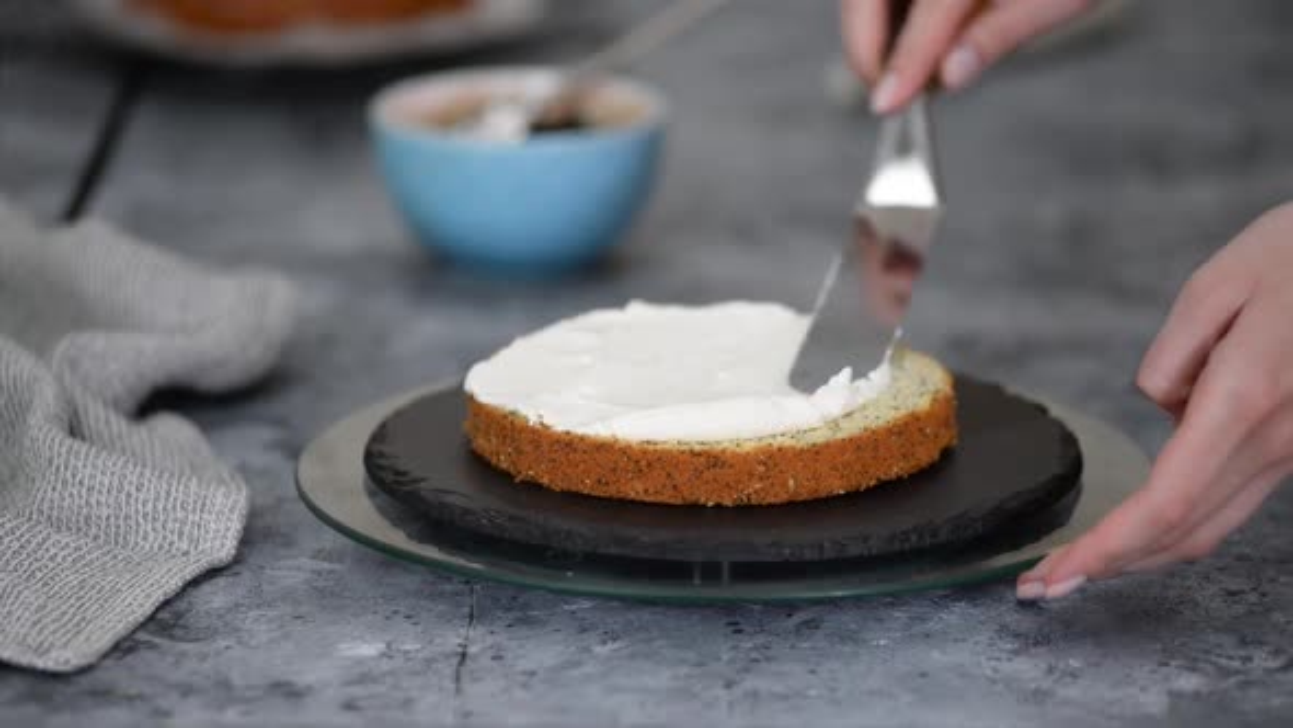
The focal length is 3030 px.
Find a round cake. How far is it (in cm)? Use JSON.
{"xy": [702, 411], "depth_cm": 102.4}
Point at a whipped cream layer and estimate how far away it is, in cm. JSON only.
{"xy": [669, 376], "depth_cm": 107.0}
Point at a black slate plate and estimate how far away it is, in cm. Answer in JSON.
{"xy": [818, 529], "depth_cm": 99.0}
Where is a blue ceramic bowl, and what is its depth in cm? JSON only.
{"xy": [516, 178], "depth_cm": 139.6}
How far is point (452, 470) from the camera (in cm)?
104.6
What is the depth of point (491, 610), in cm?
102.0
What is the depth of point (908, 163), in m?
1.21
